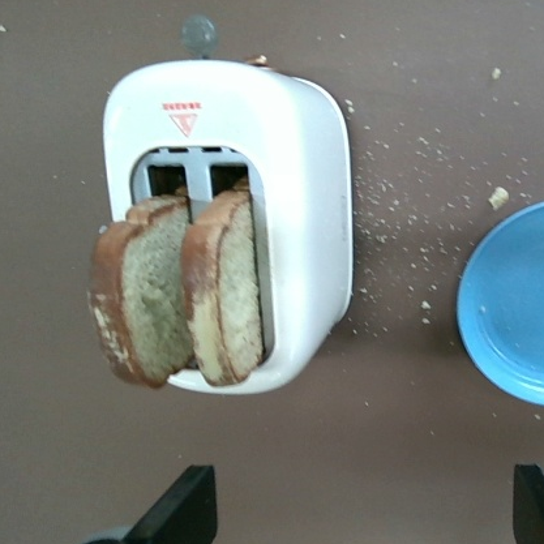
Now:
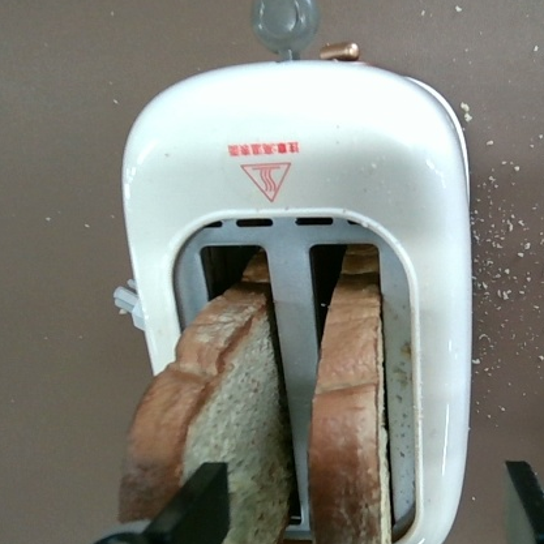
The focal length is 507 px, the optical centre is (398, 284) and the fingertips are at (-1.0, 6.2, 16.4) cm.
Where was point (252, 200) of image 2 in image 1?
[176, 135]
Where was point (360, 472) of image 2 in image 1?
[207, 255]
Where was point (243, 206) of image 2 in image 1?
[171, 139]
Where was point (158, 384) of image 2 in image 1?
[114, 224]
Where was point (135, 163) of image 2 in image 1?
[109, 115]
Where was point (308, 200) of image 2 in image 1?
[207, 136]
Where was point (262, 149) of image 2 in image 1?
[181, 106]
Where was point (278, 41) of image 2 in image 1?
[194, 48]
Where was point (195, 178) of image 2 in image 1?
[143, 122]
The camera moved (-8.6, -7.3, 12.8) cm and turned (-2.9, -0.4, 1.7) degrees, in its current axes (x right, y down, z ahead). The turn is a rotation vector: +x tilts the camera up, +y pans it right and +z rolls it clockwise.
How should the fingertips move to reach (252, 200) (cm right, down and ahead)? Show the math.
Match in image 1: (176, 135)
Lens distortion: small
With the camera's turn undone = (176, 135) rotated by (2.9, 0.4, -1.7) degrees = (172, 114)
Shift in y = 114 - 200 = -86 px
Pixels from centre = 114 - 284 = -170 px
Depth = (focal length · move down - pixels from centre · move ahead) / shift = (507 · (-7.3) - (-170) · 12.8) / (-86) = (-3701.1 - (-2176)) / (-86) = -1525.1 / (-86) = 17.7 cm
Right of the camera = (x - centre x) · depth / focal length = (252 - 398) · 17.7 / 507 = -5.1 cm
Down from the camera = (y - centre y) · depth / focal length = (200 - 284) · 17.7 / 507 = -2.9 cm
Offset = (right, down, depth) - fingertips = (-5.1, -2.9, 17.7) - (-1.0, 6.2, 16.4) = (-4.1, -9.1, 1.3) cm
Would closing now pinch that exact spot? no
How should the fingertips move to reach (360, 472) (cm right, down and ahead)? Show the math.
Match in image 1: (207, 255)
Lens distortion: small
With the camera's turn undone = (207, 255) rotated by (2.9, 0.4, -1.7) degrees = (209, 235)
Shift in y = 235 - 472 = -237 px
Pixels from centre = 235 - 284 = -49 px
Depth = (focal length · move down - pixels from centre · move ahead) / shift = (507 · (-7.3) - (-49) · 12.8) / (-237) = (-3701.1 - (-627.2)) / (-237) = -3073.9 / (-237) = 13.0 cm
Right of the camera = (x - centre x) · depth / focal length = (360 - 398) · 13.0 / 507 = -1.0 cm
Down from the camera = (y - centre y) · depth / focal length = (472 - 284) · 13.0 / 507 = 4.8 cm
Offset = (right, down, depth) - fingertips = (-1.0, 4.8, 13.0) - (-1.0, 6.2, 16.4) = (0.0, -1.4, -3.4) cm
Would closing now pinch that exact spot? maybe
